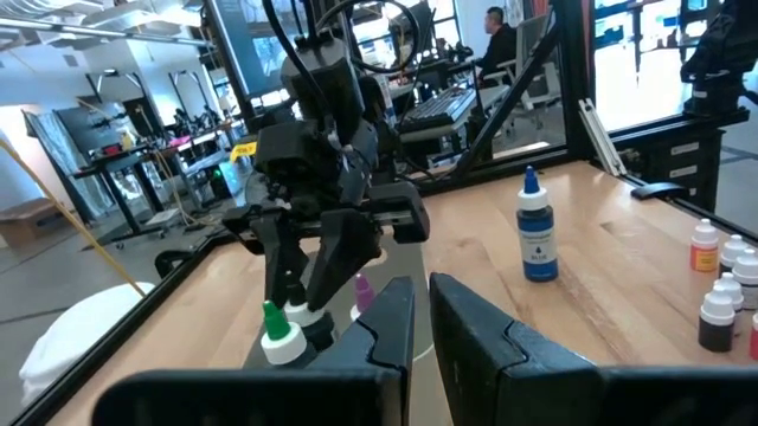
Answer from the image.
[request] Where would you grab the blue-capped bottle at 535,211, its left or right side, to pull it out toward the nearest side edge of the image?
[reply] right
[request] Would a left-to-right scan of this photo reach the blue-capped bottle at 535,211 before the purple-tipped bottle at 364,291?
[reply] no
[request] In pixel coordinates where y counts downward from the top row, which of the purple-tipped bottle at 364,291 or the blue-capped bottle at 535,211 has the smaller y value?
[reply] the blue-capped bottle
